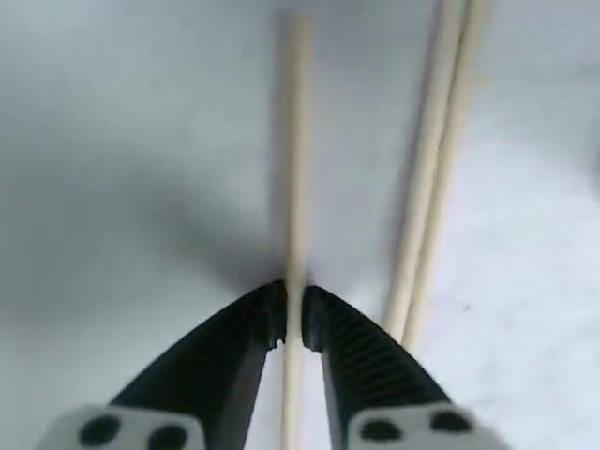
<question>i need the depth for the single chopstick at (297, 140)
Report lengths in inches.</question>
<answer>4.7in.</answer>
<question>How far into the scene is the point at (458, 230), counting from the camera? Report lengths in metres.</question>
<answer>0.130m.</answer>
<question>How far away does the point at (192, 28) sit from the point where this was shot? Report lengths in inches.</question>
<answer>4.3in.</answer>
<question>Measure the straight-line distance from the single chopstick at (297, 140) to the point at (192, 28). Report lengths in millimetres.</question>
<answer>39mm.</answer>
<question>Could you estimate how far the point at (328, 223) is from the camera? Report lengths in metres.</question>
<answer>0.128m.</answer>
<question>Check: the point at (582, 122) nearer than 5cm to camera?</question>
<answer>No.</answer>
